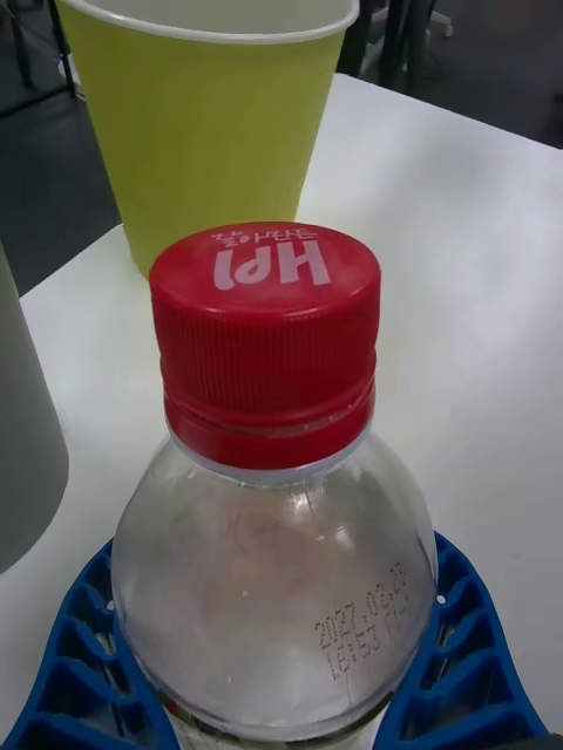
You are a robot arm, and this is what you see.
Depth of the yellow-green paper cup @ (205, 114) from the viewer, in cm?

28.6 centimetres

